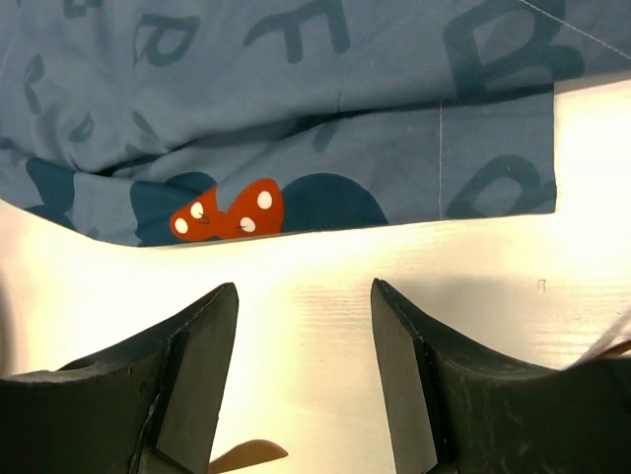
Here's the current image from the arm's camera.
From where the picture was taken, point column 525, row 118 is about 0.173 m away.
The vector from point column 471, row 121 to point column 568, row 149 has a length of 0.043 m.
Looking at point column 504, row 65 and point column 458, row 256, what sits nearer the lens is point column 504, row 65.
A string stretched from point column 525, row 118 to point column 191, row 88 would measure 0.179 m.
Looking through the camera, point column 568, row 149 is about 0.168 m away.
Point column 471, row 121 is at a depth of 0.184 m.
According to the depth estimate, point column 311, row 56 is 0.189 m from the camera.
